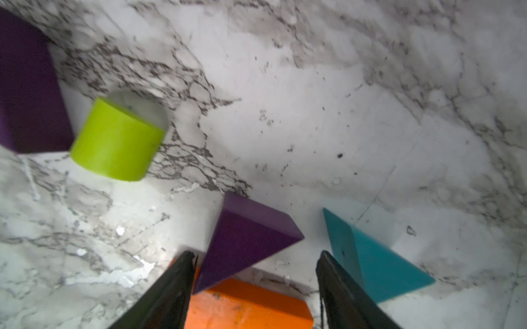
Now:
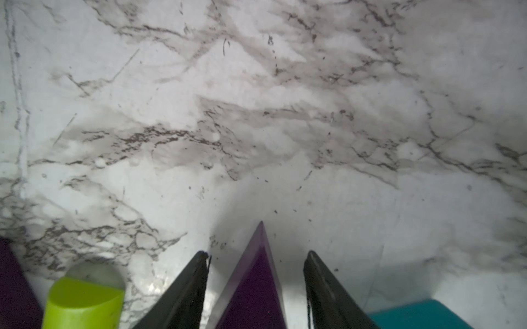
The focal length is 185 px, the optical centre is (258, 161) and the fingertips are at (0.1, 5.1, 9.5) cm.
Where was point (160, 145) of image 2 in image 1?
[239, 6]
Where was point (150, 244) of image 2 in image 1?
[203, 97]
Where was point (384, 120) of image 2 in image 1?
[429, 65]
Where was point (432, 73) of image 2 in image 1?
[474, 41]
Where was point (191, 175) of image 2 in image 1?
[260, 46]
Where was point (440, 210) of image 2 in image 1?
[443, 152]
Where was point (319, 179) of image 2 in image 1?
[366, 93]
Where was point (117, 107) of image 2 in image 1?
out of view
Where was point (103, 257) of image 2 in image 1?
[152, 93]
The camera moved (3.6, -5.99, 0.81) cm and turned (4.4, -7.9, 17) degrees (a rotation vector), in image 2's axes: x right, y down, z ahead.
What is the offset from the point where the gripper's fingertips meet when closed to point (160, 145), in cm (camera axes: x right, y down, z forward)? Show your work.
In image 1: (239, 6)
Lens distortion: small
Without the rotation = (239, 6) rotated by (-4.4, 7.9, -17) degrees = (225, 39)
Disparity in y = 39 - 145 = -106 px
Pixels from centre = 39 - 161 = -122 px
Depth = (focal length * move down - pixels from centre * move ahead) / disparity = (185 * (-5.99) - (-122) * 0.81) / (-106) = (-1108.15 - (-98.82)) / (-106) = -1009.33 / (-106) = 9.5 cm
Right of the camera = (x - centre x) * depth / focal length = (160 - 258) * 9.5 / 185 = -5.0 cm
Down from the camera = (y - centre y) * depth / focal length = (145 - 161) * 9.5 / 185 = -0.8 cm
From the fingertips = (right, down, depth) - fingertips = (-5.0, -0.8, 9.5) - (0.1, 5.1, 9.5) = (-5.1, -5.9, 0.0) cm
If I closed now, would that point be between the fingertips? no
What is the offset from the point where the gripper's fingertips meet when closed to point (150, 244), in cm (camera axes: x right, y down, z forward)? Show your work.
In image 1: (203, 97)
Lens distortion: small, but non-square pixels can throw off triangulation
Depth ~ 10.2 cm
Right of the camera ~ -5.9 cm
Down from the camera ~ 4.3 cm
From the fingertips = (right, down, depth) - fingertips = (-5.9, 4.3, 10.2) - (0.1, 5.1, 9.5) = (-6.0, -0.8, 0.7) cm
If I closed now, would that point be between the fingertips? no
